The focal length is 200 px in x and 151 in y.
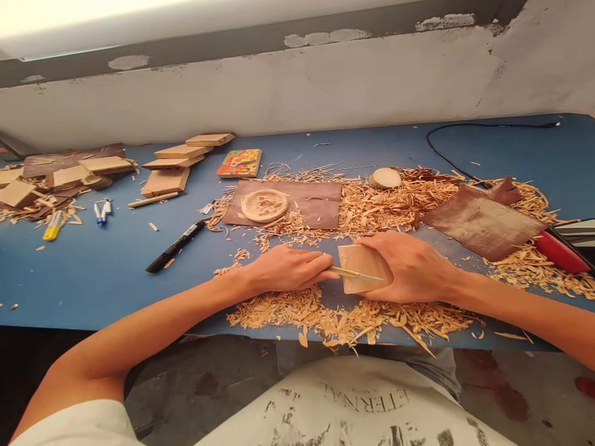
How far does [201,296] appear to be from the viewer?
27.1cm

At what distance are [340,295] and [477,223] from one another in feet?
0.882

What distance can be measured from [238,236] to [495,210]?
44.0 centimetres

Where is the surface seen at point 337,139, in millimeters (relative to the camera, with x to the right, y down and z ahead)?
(103, -284, 490)

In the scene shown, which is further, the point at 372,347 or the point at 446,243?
the point at 372,347

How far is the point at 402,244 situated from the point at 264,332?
244 millimetres

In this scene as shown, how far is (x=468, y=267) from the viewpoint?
27.7cm

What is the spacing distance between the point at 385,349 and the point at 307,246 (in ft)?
1.374

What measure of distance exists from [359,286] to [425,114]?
57.4 cm

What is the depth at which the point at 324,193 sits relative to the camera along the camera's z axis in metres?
0.379

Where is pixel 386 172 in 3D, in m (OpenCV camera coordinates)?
(0.176, -0.135, 0.374)

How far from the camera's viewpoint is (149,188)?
461mm

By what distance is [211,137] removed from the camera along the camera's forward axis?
511mm

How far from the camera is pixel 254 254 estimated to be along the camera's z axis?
350 mm

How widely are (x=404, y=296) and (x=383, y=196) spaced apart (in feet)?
0.747

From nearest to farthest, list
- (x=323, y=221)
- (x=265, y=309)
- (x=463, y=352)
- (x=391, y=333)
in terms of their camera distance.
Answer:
(x=391, y=333) → (x=265, y=309) → (x=323, y=221) → (x=463, y=352)

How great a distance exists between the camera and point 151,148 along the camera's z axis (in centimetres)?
62.9

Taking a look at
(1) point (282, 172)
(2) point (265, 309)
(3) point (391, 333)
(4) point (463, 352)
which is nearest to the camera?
(3) point (391, 333)

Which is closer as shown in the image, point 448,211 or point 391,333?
point 391,333

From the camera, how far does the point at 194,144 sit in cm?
50.8

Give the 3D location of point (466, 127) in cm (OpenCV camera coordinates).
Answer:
(40.6, -30.5, 43.5)

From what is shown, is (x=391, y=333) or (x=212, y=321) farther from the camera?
(x=212, y=321)

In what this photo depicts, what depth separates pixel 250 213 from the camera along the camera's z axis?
384 mm
